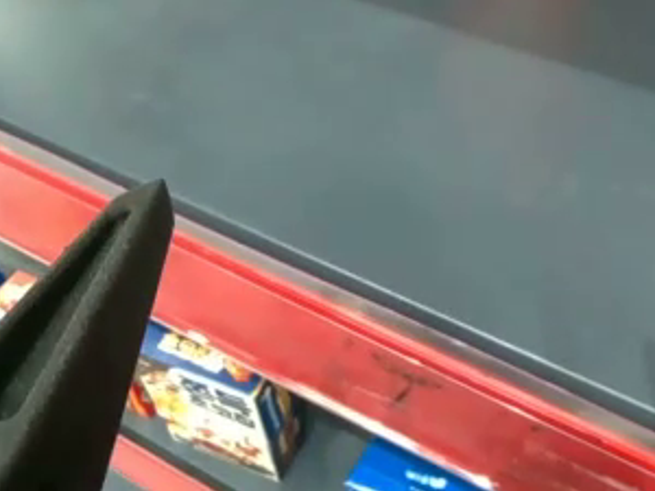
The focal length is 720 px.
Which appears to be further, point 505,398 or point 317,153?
point 317,153

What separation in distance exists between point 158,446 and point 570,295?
452 millimetres

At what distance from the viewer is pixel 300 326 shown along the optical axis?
9.60 inches

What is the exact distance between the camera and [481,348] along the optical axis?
0.726 ft

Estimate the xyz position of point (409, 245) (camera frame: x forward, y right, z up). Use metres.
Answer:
(0.244, 0.029, 0.000)

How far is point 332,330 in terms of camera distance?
0.236 m

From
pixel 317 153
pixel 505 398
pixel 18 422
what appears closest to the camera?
pixel 18 422

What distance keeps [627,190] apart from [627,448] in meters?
0.098

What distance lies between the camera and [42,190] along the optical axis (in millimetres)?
281

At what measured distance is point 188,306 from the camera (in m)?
0.272

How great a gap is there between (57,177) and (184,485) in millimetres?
386

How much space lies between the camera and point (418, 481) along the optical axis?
445 millimetres

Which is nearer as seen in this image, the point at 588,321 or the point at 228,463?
the point at 588,321

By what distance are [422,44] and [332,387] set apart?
151 mm

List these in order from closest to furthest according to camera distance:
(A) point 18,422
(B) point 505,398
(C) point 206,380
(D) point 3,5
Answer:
1. (A) point 18,422
2. (B) point 505,398
3. (D) point 3,5
4. (C) point 206,380

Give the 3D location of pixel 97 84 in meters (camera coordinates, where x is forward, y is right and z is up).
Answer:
(0.301, -0.093, 0.066)

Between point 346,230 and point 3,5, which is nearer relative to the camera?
point 346,230

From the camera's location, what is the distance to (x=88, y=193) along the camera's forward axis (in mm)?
269

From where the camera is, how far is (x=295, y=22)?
317 millimetres

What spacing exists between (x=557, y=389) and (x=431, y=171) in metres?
0.094

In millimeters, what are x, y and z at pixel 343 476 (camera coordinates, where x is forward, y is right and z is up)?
(563, 15, -180)

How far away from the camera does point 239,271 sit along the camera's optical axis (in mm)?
248
